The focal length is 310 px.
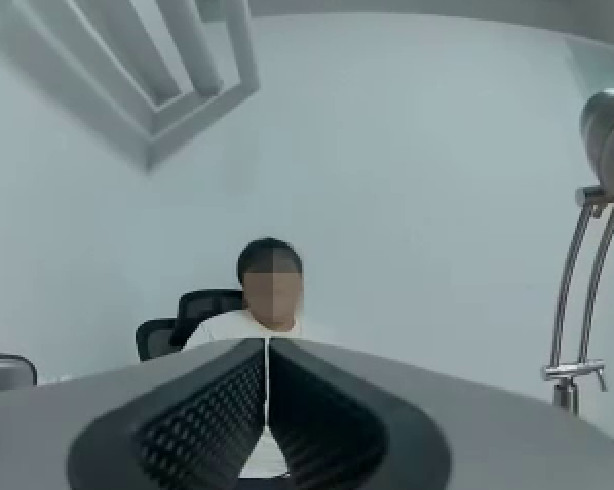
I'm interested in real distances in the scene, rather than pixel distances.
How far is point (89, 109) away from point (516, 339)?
72.95 inches

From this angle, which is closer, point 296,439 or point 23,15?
point 296,439

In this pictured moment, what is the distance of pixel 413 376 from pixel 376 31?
177.9 cm

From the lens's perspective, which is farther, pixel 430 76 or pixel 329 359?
pixel 430 76

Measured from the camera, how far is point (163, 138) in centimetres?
127.7

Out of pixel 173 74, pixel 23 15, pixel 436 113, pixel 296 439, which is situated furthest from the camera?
pixel 436 113

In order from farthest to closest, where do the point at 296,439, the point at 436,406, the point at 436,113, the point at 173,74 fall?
the point at 436,113 → the point at 173,74 → the point at 296,439 → the point at 436,406

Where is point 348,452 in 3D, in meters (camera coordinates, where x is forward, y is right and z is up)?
(0.075, 0.011, -0.053)

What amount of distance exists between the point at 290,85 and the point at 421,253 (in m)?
0.95

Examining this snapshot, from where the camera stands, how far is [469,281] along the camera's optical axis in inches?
48.21

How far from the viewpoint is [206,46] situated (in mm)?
1027

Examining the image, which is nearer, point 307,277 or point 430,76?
point 307,277

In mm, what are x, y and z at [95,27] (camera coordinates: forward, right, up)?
(774, -742, 751)

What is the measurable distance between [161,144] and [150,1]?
630mm

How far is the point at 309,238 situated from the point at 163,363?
113.9cm

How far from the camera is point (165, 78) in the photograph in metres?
1.20

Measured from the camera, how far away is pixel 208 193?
1.24 metres

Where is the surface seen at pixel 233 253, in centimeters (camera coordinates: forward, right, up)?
(121.1, -29.0, -3.7)

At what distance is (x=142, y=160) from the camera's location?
3.996ft

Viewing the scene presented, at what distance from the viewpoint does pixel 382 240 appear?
4.056 feet

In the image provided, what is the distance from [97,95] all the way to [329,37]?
3.790 ft

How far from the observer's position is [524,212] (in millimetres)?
1276

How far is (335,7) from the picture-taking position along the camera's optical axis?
1581mm
